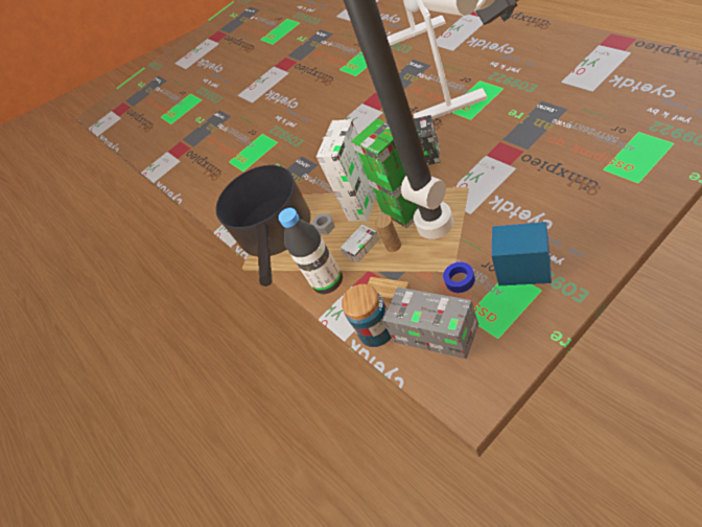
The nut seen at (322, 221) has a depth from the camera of 1.19 m.
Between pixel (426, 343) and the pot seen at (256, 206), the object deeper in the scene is the pot seen at (256, 206).
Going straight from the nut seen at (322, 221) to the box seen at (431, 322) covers 0.40 m.
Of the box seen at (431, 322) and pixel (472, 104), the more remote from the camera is pixel (472, 104).
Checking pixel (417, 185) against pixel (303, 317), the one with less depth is pixel (417, 185).
